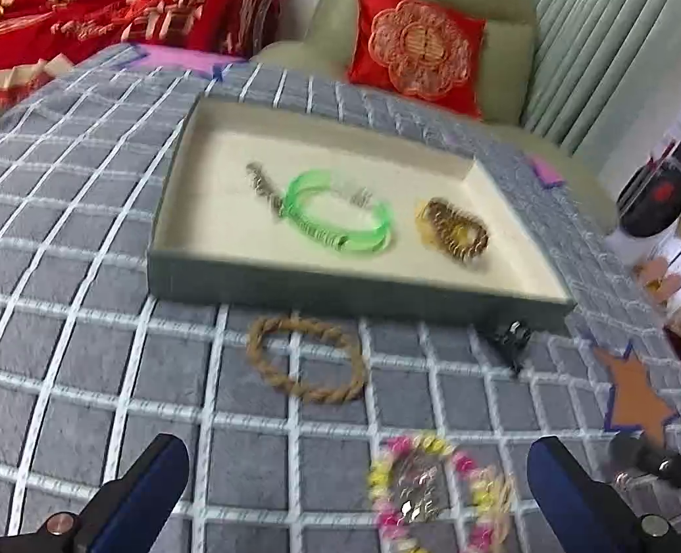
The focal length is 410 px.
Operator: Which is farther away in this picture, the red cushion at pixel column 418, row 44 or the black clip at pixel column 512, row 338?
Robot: The red cushion is the more distant one.
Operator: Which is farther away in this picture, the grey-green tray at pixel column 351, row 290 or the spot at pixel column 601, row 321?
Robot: The spot at pixel column 601, row 321 is the more distant one.
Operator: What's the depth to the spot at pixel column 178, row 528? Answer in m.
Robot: Around 0.122 m.
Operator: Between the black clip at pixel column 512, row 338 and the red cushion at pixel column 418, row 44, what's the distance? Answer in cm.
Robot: The distance is about 102.2 cm.
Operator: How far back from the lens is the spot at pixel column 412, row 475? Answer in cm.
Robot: Around 16.9 cm.
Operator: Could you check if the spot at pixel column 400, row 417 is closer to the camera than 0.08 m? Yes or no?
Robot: No
